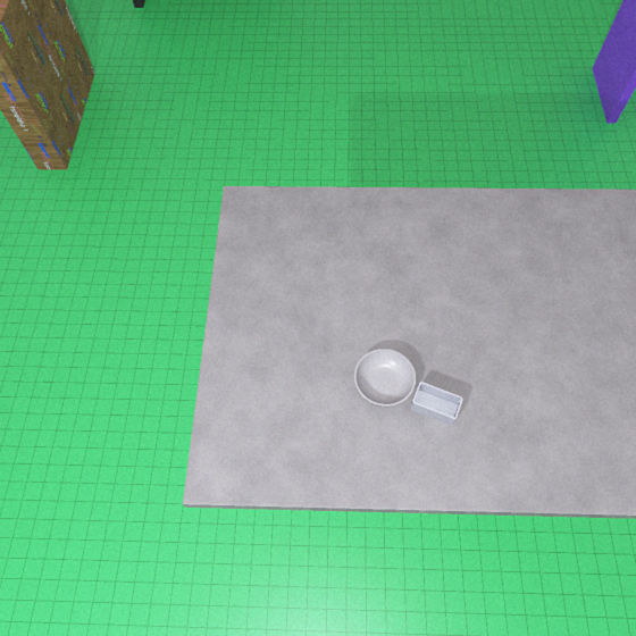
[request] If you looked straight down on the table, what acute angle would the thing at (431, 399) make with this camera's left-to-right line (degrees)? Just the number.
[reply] 23
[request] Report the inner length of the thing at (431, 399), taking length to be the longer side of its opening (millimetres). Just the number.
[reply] 67
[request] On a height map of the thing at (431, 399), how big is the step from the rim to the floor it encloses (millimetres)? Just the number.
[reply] 30
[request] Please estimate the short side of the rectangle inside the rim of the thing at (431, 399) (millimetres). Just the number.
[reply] 35
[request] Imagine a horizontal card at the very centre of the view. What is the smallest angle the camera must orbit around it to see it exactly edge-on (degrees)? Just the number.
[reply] 62
